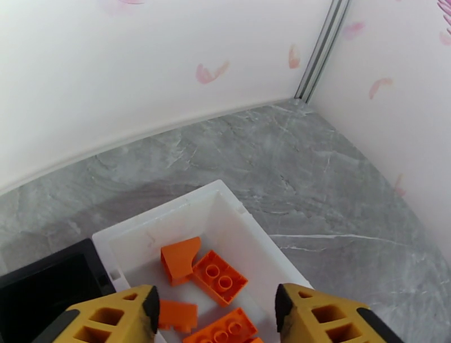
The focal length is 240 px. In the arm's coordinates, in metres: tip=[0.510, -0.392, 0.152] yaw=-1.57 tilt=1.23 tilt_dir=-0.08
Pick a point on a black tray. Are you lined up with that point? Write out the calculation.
Black tray: pixel (36, 292)
Spot straight below the gripper: (189, 326)
Error right in the image: about -0.134 m
Error up in the image: about -0.007 m (measured parallel to the ground, though from here the point appears above the landing spot)
Image right, in the arm's axes = (cos(yaw), sin(yaw)) = (cos(-1.57), sin(-1.57)) = (0.001, -1.000)
Image up, in the arm's axes = (-sin(yaw), cos(yaw)) = (1.000, 0.001)
Move = error right * image right + error up * image up = -0.134 * (0.001, -1.000) + (-0.007) * (1.000, 0.001) = (-0.007, 0.134) m
New position = tip + move = (0.510, -0.392) + (-0.007, 0.134) = (0.503, -0.258) m
Distance to move = sqrt((-0.007)^2 + 0.134^2) = 0.134 m
Lined up (within 0.02 m)? 0.134 >= 0.02, so no
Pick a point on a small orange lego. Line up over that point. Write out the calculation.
Small orange lego: pixel (215, 275)
Spot straight below the gripper: (189, 326)
Error right in the image: about 0.020 m
Error up in the image: about 0.049 m
Image right, in the arm's axes = (cos(yaw), sin(yaw)) = (cos(-1.57), sin(-1.57)) = (0.001, -1.000)
Image up, in the arm's axes = (-sin(yaw), cos(yaw)) = (1.000, 0.001)
Move = error right * image right + error up * image up = 0.020 * (0.001, -1.000) + 0.049 * (1.000, 0.001) = (0.049, -0.020) m
New position = tip + move = (0.510, -0.392) + (0.049, -0.020) = (0.559, -0.412) m
Distance to move = sqrt(0.049^2 + (-0.020)^2) = 0.053 m
Already lined up (within 0.02 m)? 0.053 >= 0.02, so no
